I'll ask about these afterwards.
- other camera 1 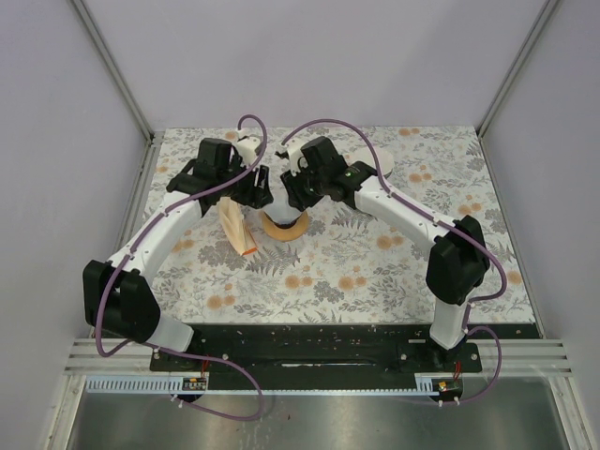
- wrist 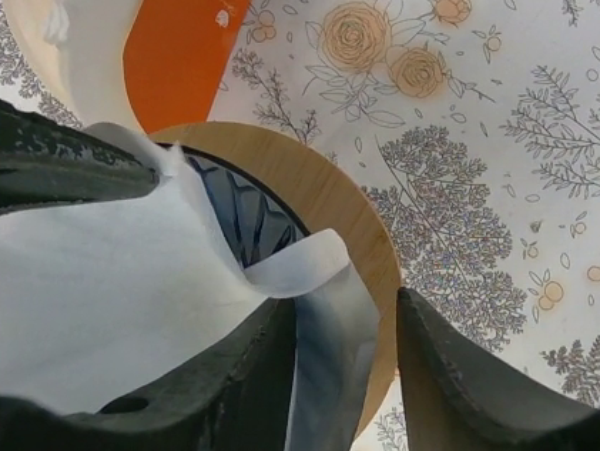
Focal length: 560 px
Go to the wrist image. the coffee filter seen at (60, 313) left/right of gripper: left
